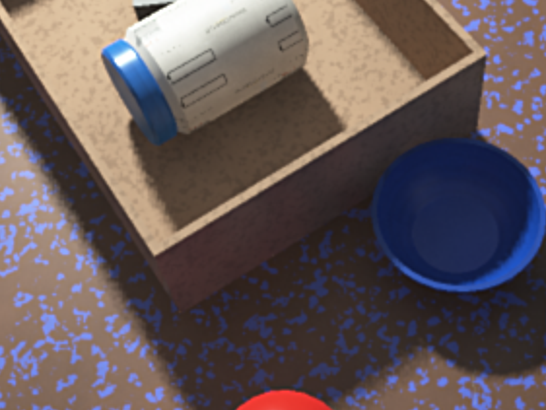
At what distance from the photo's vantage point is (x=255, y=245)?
22.65 inches

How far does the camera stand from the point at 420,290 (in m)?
0.581

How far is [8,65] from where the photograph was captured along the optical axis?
67.6 cm

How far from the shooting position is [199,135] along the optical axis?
25.01 inches

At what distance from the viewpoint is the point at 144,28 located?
23.34 inches

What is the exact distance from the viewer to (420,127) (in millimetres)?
579

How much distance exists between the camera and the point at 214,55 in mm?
586

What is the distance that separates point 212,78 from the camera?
0.589 meters
